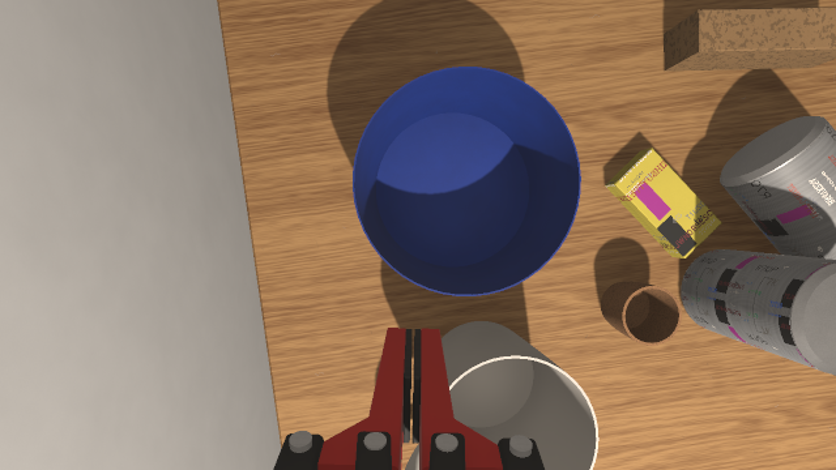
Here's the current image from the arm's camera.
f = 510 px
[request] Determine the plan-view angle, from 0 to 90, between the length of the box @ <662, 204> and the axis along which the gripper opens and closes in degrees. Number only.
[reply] 45
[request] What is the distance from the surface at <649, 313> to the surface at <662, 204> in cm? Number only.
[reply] 8.6
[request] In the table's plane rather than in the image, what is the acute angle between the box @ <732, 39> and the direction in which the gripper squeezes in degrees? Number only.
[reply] 3
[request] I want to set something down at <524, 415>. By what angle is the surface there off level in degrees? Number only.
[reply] 86
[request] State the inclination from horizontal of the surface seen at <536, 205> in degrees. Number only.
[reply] 83
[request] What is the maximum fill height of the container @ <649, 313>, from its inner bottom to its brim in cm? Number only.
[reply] 3.9
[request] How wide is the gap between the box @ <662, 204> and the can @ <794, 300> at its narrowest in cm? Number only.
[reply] 1.3
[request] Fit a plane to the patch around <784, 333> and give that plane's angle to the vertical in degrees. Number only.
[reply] 0
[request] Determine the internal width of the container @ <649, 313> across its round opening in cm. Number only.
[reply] 3.9
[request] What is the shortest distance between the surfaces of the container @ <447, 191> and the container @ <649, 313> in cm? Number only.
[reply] 7.7
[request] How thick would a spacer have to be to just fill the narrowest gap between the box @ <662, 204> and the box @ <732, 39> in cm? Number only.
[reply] 6.5
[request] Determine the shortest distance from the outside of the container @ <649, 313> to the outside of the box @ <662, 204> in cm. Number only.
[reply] 3.3
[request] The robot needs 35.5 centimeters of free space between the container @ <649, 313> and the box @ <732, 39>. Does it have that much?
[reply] no
